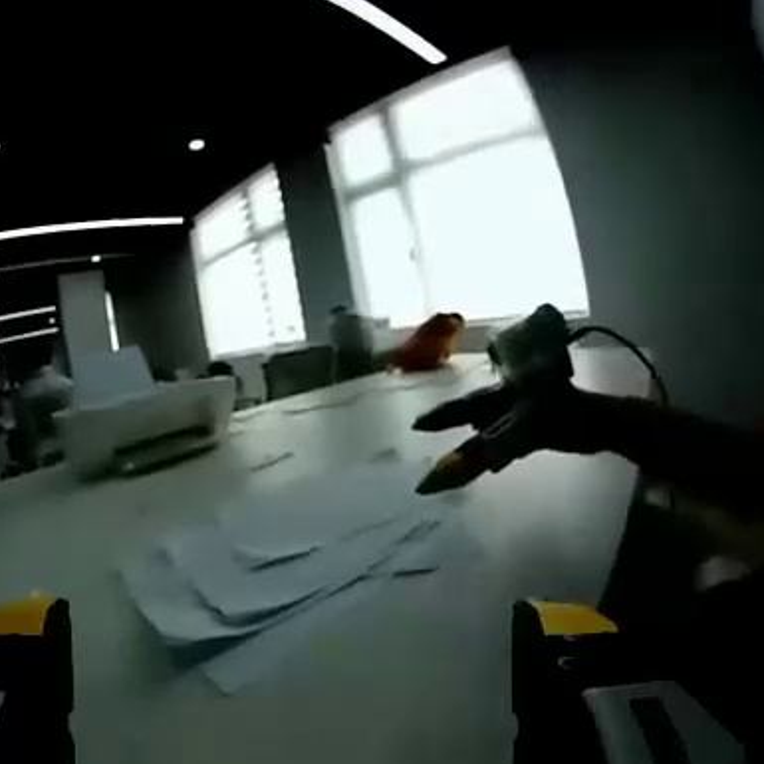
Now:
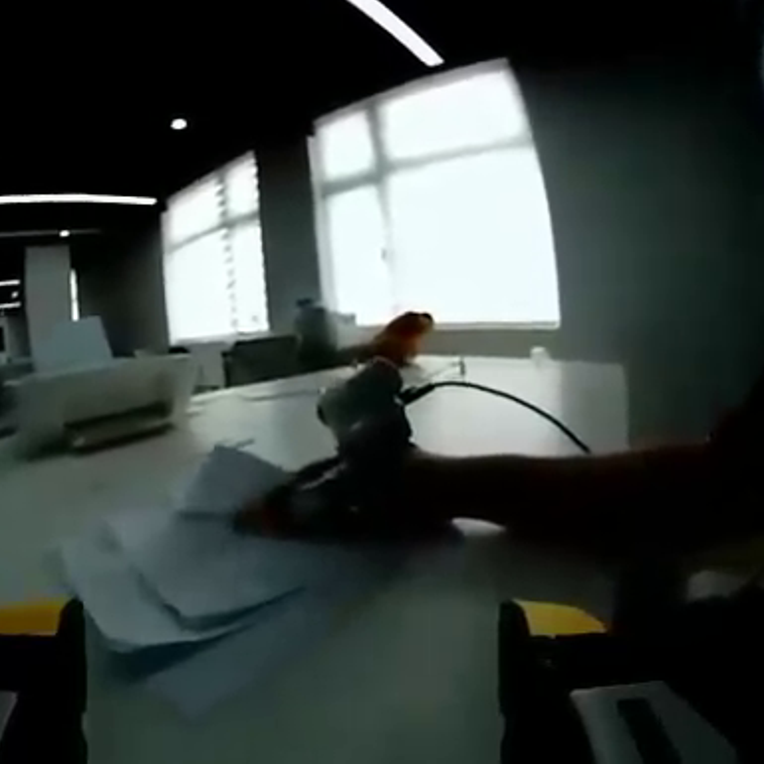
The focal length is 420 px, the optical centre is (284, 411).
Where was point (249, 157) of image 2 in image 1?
[269, 170]
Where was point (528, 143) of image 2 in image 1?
[541, 132]
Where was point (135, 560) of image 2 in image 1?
[186, 571]
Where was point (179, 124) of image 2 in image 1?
[196, 144]
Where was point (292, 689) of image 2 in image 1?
[317, 670]
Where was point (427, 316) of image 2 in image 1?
[457, 316]
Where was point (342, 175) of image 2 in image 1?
[362, 180]
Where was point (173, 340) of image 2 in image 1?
[213, 355]
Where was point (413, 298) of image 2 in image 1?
[443, 298]
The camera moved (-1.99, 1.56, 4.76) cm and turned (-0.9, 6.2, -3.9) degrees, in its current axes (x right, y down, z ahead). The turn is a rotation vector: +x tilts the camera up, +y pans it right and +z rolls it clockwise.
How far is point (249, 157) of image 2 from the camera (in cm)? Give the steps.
In image 1: (269, 170)
Lens distortion: too large to triangulate
Depth ≈ 339.7 cm
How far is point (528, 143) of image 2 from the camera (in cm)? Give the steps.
In image 1: (541, 132)
Lens distortion: too large to triangulate
Depth ≈ 176.2 cm
